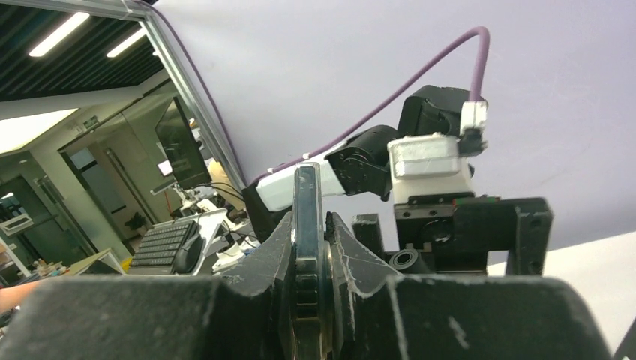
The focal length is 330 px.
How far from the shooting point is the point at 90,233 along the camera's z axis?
523.7 centimetres

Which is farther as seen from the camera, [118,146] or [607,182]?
[118,146]

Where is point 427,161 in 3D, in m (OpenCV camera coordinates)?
(0.073, -0.013, 0.210)

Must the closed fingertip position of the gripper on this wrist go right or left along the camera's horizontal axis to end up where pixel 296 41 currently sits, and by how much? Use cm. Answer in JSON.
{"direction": "left", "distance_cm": 4.4}

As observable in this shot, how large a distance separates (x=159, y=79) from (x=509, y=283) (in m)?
5.772

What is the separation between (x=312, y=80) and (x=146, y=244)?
2.210ft

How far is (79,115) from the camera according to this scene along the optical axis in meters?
5.000

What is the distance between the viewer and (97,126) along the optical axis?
5103mm

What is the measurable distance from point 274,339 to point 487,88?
76.9 centimetres

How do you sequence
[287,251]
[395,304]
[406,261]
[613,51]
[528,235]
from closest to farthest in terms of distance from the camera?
1. [395,304]
2. [287,251]
3. [528,235]
4. [406,261]
5. [613,51]

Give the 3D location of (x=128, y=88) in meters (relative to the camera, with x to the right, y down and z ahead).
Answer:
(-2.803, -1.379, 4.811)

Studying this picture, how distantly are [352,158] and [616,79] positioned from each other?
25.22 inches

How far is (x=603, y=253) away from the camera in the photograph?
66.3 centimetres

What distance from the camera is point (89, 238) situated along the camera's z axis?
205.88 inches

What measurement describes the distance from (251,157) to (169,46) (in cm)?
34.6

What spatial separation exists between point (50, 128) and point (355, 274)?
6.380 m

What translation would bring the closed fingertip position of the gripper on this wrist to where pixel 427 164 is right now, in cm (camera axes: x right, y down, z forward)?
(7.4, -2.7, 6.1)

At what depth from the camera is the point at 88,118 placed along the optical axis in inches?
198.49

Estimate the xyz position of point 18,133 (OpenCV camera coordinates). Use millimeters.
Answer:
(-3994, -644, 4314)

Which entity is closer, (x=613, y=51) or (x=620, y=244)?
(x=613, y=51)

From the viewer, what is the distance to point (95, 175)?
5202mm

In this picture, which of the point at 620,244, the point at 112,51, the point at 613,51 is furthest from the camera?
the point at 112,51

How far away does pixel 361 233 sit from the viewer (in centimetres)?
25.0

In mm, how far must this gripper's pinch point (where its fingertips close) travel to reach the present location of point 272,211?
372

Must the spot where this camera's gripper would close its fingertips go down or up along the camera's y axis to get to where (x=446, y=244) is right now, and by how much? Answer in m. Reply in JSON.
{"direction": "down", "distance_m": 0.036}

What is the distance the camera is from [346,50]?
72.9 centimetres
